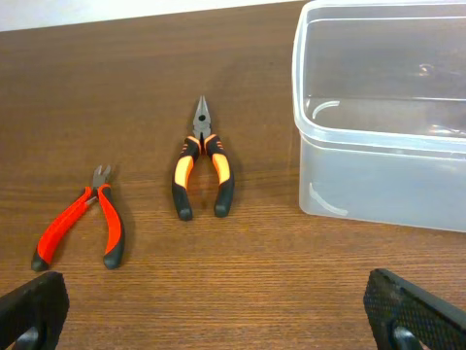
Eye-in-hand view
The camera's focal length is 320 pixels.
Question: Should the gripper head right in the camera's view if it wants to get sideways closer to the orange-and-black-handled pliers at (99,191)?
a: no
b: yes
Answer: a

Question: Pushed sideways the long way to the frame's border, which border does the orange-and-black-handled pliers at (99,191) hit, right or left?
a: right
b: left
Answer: a

